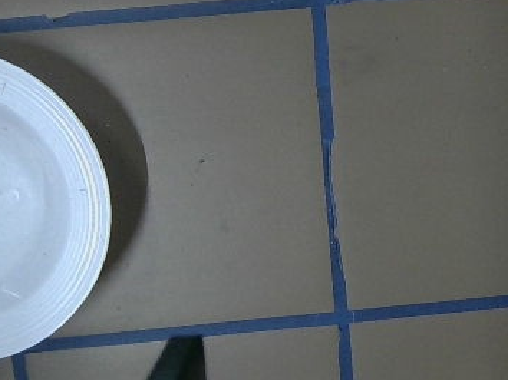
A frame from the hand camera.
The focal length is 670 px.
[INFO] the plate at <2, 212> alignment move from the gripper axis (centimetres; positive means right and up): -26.7, -5.4
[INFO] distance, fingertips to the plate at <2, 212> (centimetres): 41.6
